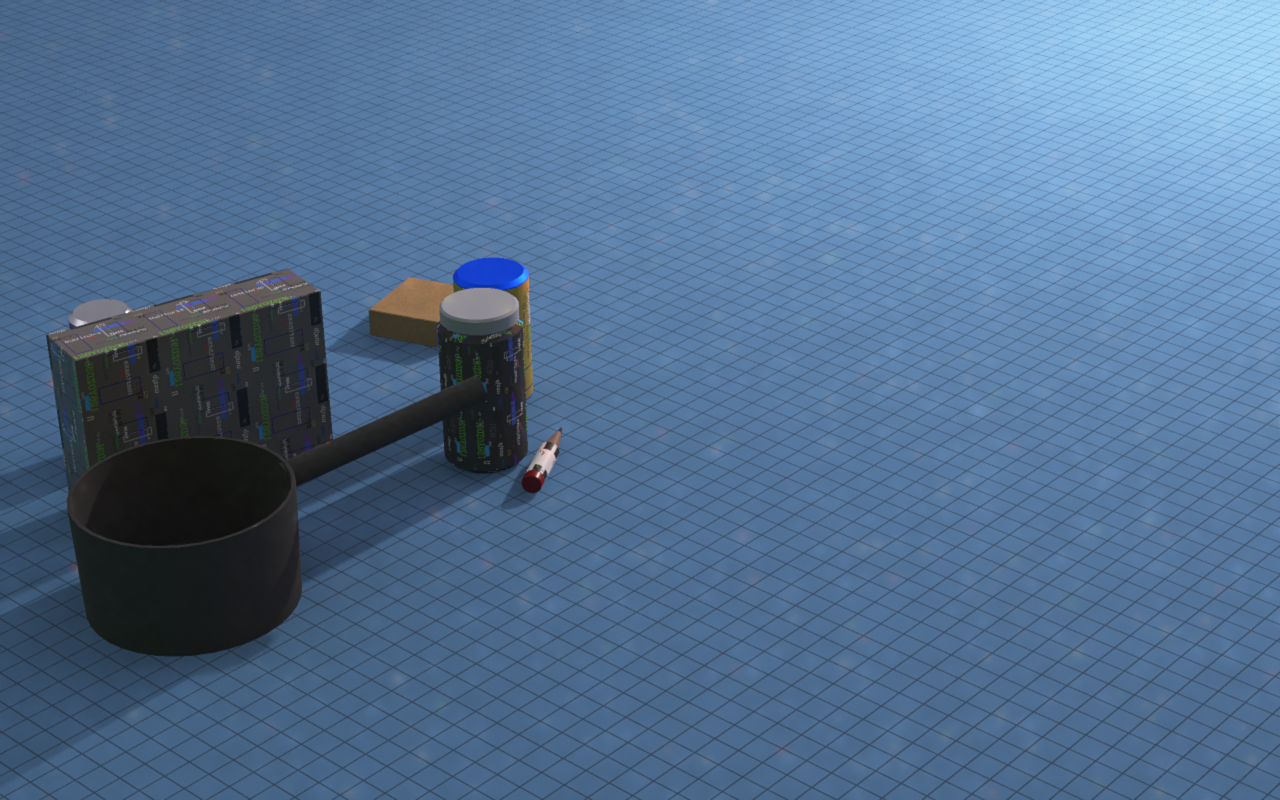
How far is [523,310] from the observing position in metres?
2.05

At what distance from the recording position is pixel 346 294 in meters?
2.31

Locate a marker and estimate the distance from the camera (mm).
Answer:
(542,464), 1962 mm

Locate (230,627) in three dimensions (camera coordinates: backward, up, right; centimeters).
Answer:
(-174.4, -16.8, -30.3)

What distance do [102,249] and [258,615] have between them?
772 mm

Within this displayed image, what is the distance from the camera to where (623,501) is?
6.360ft

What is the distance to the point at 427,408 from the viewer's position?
6.051ft

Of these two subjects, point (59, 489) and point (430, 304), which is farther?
point (430, 304)

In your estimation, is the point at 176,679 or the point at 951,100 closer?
the point at 176,679

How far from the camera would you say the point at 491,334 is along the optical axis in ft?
6.31

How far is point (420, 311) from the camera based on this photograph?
7.232 feet

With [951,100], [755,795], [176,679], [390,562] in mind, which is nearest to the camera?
[755,795]

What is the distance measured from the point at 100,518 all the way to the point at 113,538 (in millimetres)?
26

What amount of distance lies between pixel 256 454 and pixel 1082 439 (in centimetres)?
70.3

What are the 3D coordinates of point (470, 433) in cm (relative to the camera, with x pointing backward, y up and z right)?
(-196.0, -2.8, -14.1)

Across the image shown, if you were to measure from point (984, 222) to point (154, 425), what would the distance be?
37.33 inches

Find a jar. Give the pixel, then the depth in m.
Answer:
[498, 363], 1.933 m

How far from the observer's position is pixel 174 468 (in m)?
1.85

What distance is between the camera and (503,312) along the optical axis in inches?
75.84
